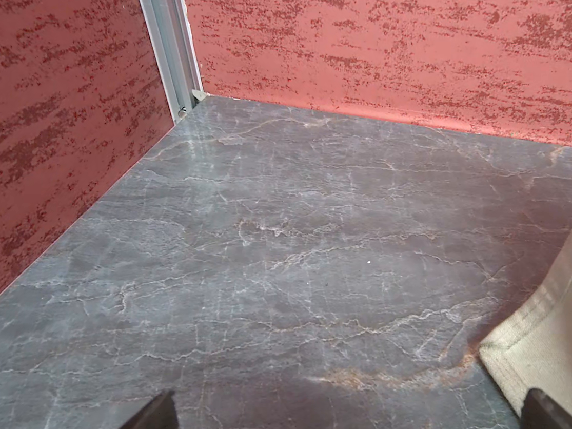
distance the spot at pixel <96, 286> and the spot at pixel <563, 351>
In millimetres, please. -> approximately 285 millimetres
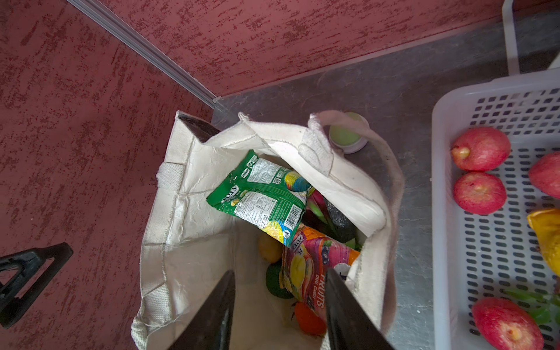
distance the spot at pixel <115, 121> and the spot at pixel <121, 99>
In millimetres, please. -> approximately 61 millimetres
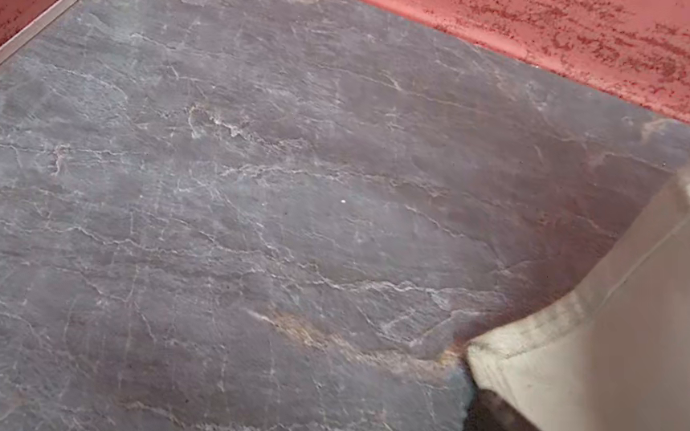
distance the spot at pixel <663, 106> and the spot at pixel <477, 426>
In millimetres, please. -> approximately 490 millimetres
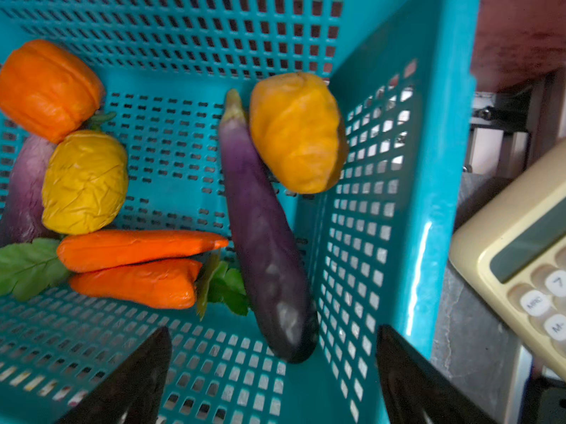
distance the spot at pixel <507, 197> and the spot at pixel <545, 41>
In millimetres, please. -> approximately 98 millimetres
